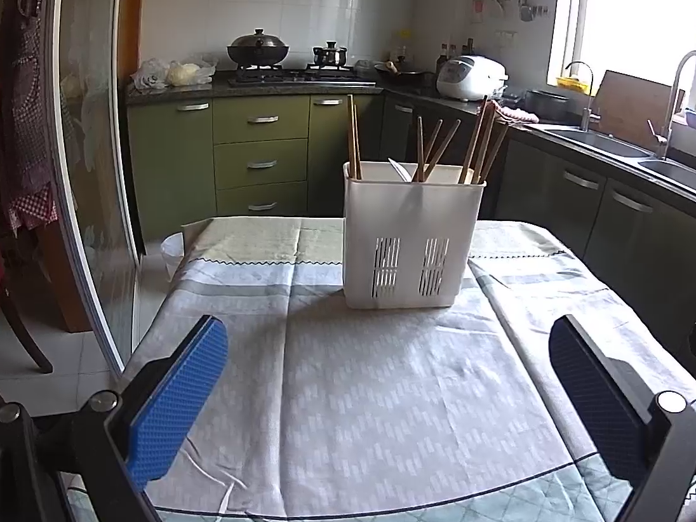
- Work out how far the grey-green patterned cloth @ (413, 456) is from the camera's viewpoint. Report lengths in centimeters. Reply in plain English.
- Measured from the camera, the grey-green patterned cloth @ (413, 456) is 26.6 cm away.
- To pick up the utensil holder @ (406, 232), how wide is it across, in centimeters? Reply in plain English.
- The breadth of the utensil holder @ (406, 232) is about 13.7 cm.
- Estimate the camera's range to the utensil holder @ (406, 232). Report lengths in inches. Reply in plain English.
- In camera coordinates, the utensil holder @ (406, 232) has a depth of 15.8 in.
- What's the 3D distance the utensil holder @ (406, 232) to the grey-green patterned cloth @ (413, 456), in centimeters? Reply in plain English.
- Taking depth into account, the utensil holder @ (406, 232) and the grey-green patterned cloth @ (413, 456) are 21.9 cm apart.
